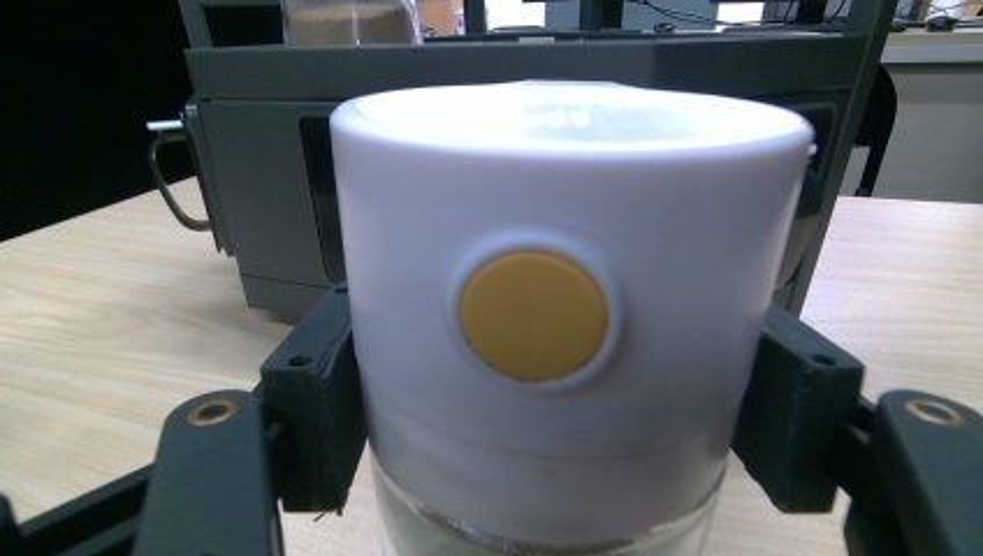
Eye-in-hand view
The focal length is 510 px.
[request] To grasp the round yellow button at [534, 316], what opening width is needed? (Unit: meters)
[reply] Around 0.016 m across.
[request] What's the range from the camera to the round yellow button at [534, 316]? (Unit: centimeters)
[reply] 5.5 cm or so.
